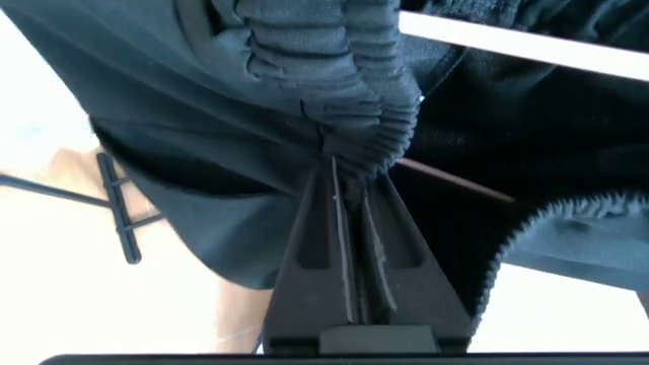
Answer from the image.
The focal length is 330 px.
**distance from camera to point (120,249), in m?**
approx. 1.147 m

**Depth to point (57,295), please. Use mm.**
approx. 1085 mm

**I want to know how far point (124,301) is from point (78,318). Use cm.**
approx. 14.1 cm

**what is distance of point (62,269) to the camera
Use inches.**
approx. 43.8 in

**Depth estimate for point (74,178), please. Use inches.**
approx. 47.1 in

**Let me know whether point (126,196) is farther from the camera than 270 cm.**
nope

